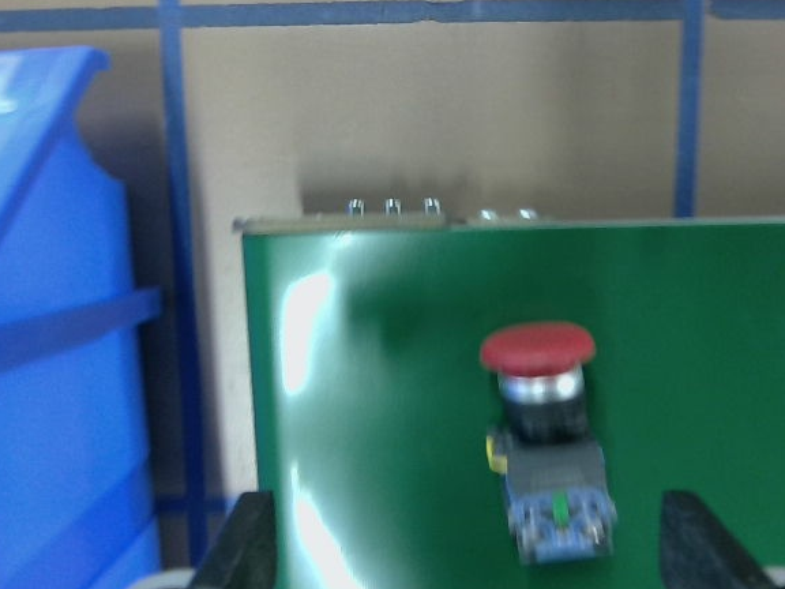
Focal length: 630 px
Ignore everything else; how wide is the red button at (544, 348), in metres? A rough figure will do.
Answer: 0.02 metres
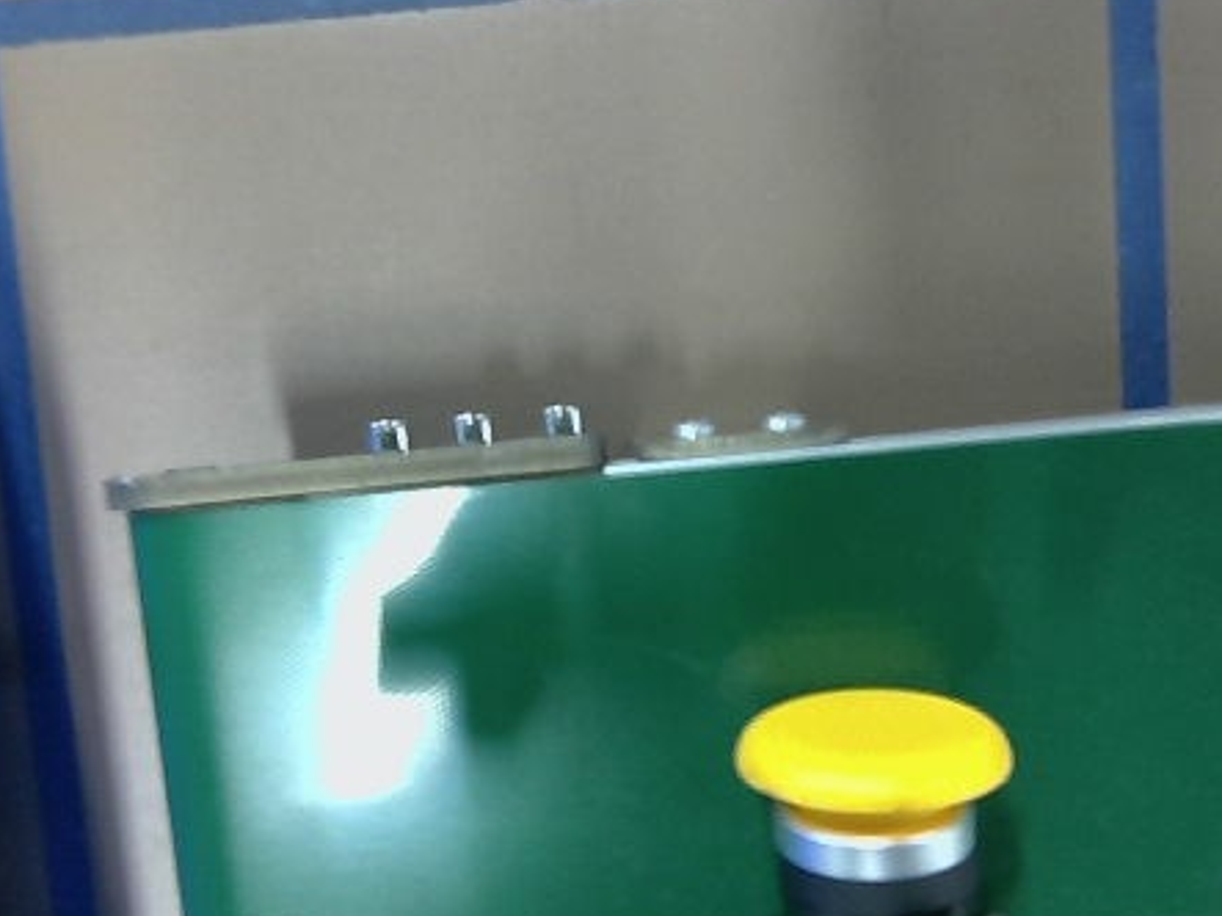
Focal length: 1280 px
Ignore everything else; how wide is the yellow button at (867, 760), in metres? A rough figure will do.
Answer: 0.02 metres
